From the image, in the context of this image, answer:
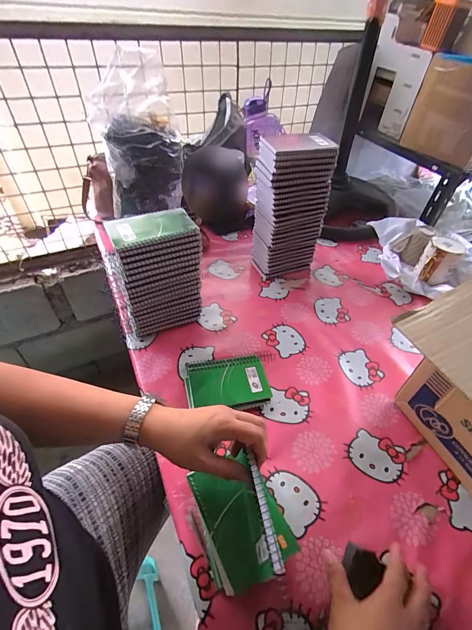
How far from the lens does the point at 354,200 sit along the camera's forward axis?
96.5 cm

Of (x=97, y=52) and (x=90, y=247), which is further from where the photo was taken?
(x=90, y=247)

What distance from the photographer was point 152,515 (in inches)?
19.48

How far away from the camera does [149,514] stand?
0.49m

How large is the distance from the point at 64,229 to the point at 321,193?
79.5 cm

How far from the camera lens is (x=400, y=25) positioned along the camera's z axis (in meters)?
0.96

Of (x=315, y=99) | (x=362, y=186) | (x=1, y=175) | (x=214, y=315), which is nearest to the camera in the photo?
(x=214, y=315)

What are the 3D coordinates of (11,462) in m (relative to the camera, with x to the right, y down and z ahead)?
(-0.170, 0.112, 0.244)

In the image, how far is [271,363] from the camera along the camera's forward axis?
57.9 centimetres

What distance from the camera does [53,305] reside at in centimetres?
110.1

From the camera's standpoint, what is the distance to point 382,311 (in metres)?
0.70

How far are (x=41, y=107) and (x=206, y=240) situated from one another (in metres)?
0.48

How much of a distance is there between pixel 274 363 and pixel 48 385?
35.7 centimetres

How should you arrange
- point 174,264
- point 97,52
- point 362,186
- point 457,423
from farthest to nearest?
1. point 362,186
2. point 97,52
3. point 174,264
4. point 457,423

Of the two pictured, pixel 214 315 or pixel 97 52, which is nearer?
pixel 214 315

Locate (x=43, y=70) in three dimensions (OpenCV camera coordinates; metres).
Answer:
(-0.431, -0.548, 0.763)

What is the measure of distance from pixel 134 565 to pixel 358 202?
1.02m

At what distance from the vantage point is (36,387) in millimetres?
355

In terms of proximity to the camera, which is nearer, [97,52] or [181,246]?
[181,246]

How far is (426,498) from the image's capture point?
0.43 metres

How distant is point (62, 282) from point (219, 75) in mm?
788

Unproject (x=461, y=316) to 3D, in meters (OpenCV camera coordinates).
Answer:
(0.226, 0.002, 0.307)

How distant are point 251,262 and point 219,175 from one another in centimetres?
36.0
